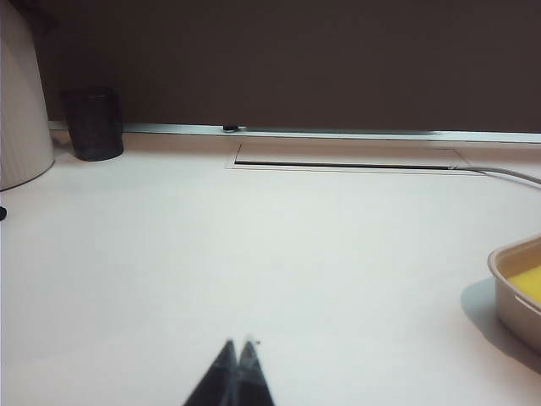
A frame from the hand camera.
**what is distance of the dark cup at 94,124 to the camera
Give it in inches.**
~22.8 inches.

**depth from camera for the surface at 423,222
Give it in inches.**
~18.0 inches.

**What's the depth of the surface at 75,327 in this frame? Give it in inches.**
~12.0 inches.

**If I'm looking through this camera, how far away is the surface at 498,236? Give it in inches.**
~17.1 inches.

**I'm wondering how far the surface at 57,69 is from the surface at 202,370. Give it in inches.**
~24.1 inches.

